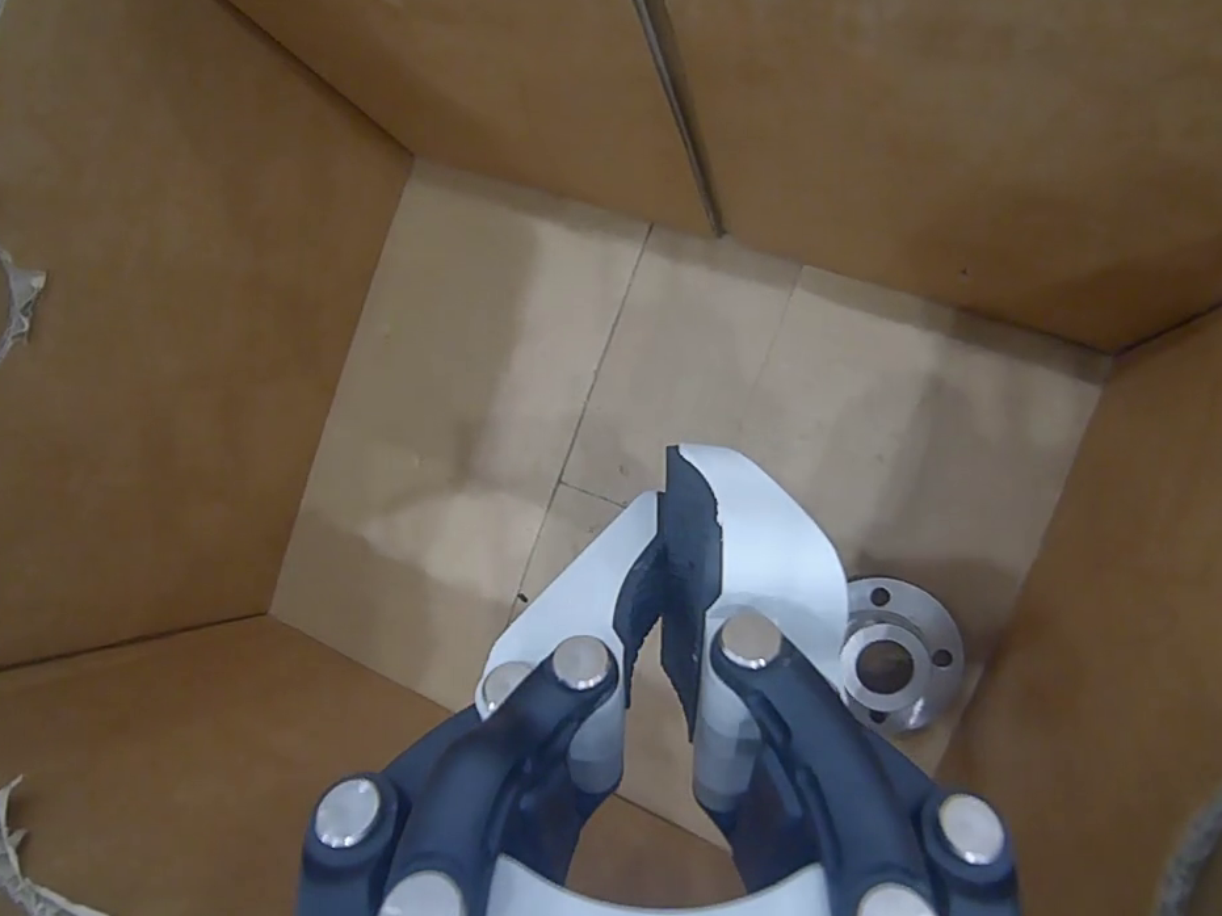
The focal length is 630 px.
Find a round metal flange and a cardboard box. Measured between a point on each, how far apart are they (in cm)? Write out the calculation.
Round metal flange: pixel (903, 651), depth ≈ 22.3 cm
Cardboard box: pixel (239, 411), depth ≈ 23.1 cm
Offset across the image ≈ 26.0 cm
Depth offset = 23.1 - 22.3 = 0.8 cm
Distance = √(offset across the image² + depth offset²) = √(26.0² + 0.8²) = 26.0 cm
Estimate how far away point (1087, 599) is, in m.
0.168
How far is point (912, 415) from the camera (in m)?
0.228
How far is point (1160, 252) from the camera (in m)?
0.140
